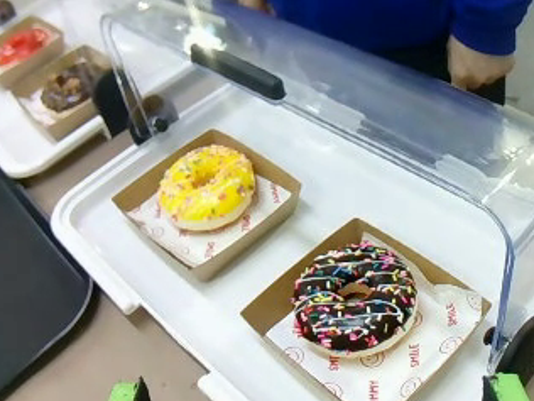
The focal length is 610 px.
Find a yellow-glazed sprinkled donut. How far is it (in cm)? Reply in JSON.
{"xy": [207, 190], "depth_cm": 54.5}
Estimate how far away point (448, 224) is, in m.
0.534
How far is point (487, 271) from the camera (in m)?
0.493
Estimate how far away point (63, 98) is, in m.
0.705
